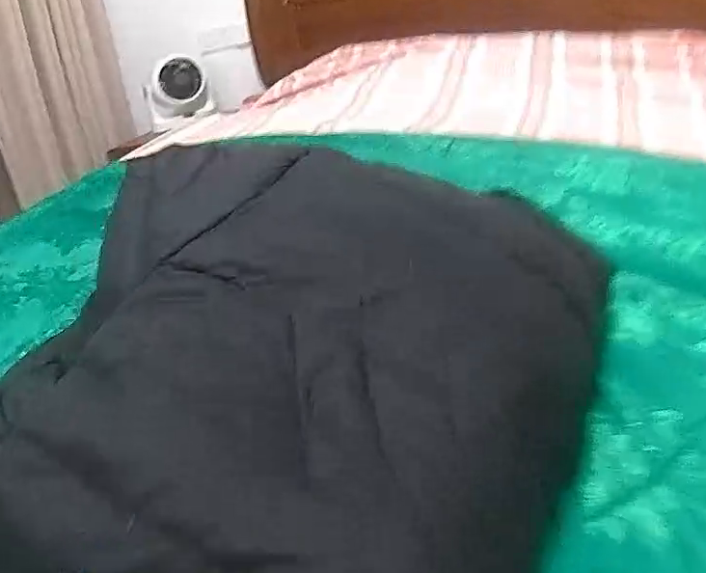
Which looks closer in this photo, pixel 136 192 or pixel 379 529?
pixel 379 529

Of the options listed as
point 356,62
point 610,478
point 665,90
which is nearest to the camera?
point 610,478

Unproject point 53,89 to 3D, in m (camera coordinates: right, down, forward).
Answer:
(-1.081, -0.783, 1.928)

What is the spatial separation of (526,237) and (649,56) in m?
1.193

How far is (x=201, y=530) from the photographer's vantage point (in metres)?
0.158

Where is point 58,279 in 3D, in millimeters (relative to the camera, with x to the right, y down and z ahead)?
(-349, -21, 651)

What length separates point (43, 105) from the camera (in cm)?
190.1

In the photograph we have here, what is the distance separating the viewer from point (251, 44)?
1819mm

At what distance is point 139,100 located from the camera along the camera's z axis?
2.222 m

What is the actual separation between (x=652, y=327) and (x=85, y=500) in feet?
1.285

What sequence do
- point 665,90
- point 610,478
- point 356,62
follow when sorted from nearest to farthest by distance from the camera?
point 610,478 < point 665,90 < point 356,62

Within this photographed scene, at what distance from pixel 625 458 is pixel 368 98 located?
1128mm

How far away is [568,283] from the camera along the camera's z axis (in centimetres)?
29.1

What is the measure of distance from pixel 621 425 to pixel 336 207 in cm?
20.1

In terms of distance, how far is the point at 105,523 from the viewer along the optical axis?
160 mm

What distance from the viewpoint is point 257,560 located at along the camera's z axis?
15.1 cm

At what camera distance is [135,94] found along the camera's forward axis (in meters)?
2.222

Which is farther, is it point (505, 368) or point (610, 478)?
point (610, 478)

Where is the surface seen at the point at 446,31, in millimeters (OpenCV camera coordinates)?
(252, -714, 1524)

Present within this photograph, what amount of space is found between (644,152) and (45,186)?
6.293 ft

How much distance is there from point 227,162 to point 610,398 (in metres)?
0.258

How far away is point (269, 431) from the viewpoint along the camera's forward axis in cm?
18.3

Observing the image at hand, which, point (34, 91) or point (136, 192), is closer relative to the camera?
point (136, 192)
